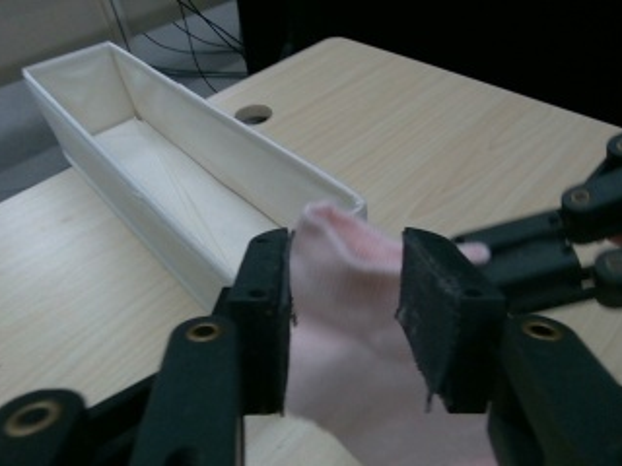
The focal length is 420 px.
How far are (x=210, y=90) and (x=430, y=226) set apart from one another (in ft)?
5.38

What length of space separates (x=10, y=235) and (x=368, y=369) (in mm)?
426

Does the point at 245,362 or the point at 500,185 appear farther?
the point at 500,185

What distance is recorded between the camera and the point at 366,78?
1.945 ft

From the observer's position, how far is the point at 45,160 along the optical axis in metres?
1.47

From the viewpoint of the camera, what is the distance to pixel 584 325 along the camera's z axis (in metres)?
0.31

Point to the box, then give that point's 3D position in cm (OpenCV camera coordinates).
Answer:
(193,146), at (-12.3, -9.1, 44.3)

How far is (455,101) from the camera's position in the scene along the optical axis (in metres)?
0.54

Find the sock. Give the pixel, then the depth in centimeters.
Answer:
[348, 270], 12.4 centimeters

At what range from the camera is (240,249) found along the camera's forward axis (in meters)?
0.37

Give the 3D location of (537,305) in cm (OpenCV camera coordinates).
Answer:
(6.8, 2.2, 12.6)

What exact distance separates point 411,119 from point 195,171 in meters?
0.27

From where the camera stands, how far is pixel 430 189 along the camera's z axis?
0.43 meters

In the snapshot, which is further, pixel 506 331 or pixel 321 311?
pixel 321 311

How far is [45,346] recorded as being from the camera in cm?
33.1

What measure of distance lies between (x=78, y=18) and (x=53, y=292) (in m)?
1.24

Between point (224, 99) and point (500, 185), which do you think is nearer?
point (500, 185)

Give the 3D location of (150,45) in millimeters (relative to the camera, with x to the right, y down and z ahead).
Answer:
(-774, -906, 2032)

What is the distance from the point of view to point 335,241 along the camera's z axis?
0.12m
